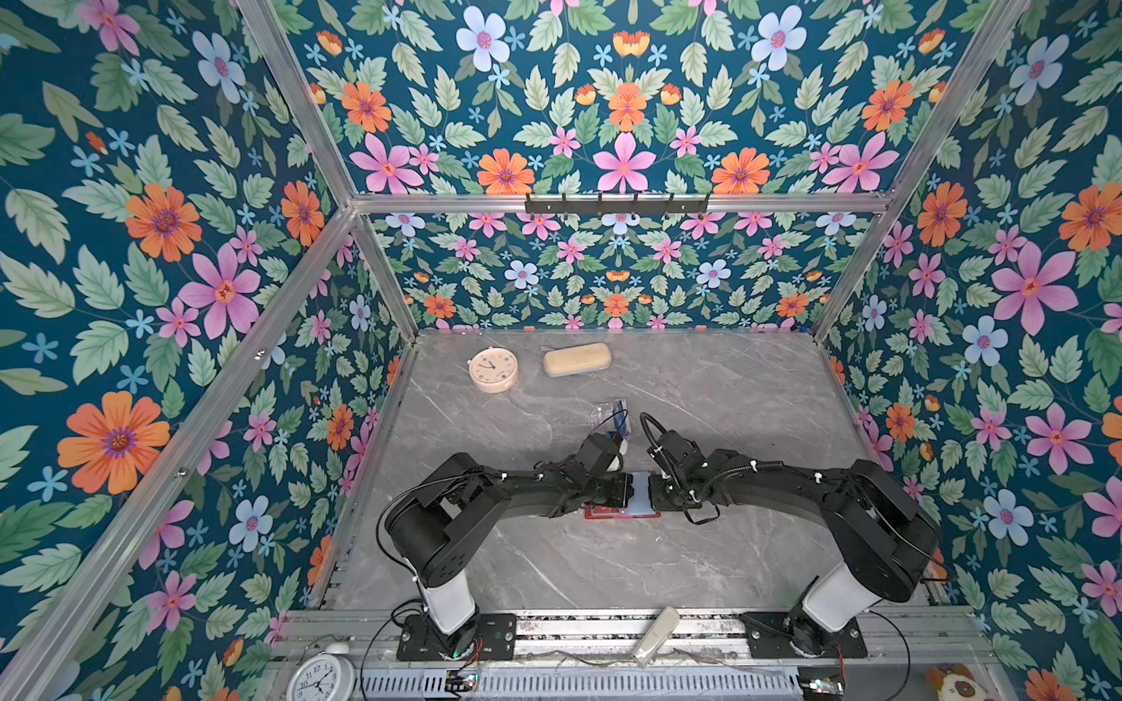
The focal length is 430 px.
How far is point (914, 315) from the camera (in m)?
0.91
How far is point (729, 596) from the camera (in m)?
0.81
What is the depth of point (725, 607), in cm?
79.0
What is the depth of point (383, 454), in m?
1.01
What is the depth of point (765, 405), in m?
1.07
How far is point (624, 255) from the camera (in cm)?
108.0
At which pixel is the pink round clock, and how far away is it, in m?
(494, 370), 1.116 m
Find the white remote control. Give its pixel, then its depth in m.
(657, 635), 0.721 m
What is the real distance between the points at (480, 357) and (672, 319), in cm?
55.2
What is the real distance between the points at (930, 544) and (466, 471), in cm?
53.0
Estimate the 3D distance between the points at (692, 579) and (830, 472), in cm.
42.2
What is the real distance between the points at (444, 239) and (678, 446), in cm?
74.4
